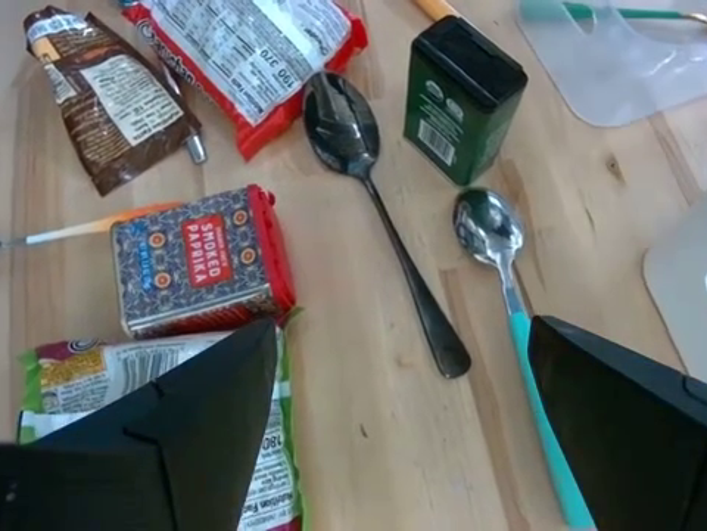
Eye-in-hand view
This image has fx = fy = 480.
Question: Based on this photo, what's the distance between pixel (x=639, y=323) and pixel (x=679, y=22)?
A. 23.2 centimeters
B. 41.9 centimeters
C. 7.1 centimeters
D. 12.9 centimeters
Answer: A

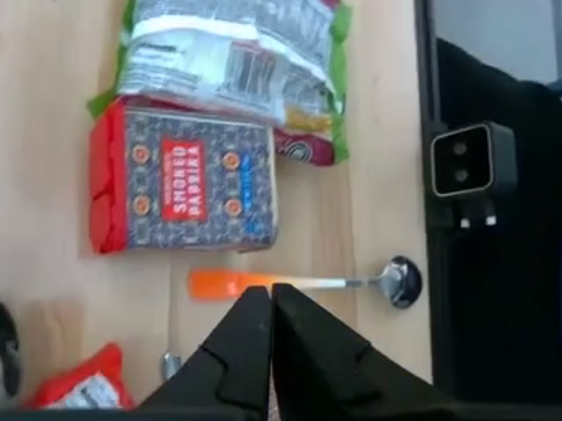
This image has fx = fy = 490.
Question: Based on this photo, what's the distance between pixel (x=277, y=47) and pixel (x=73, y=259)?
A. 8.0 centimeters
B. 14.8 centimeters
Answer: B

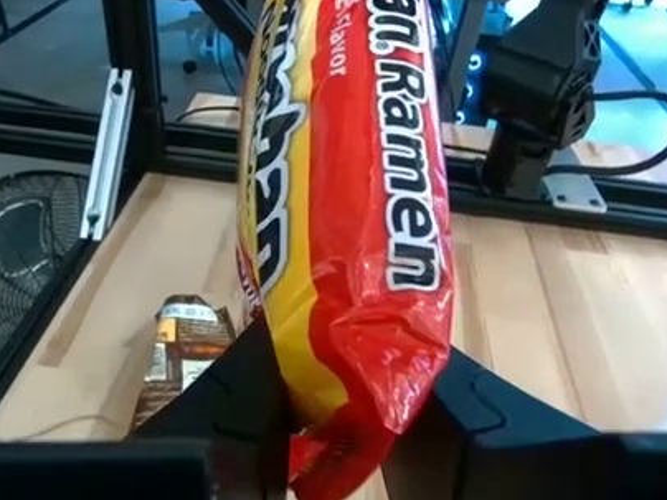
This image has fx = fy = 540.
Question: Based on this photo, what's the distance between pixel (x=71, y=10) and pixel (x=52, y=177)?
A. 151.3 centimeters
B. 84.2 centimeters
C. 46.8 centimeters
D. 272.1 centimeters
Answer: D

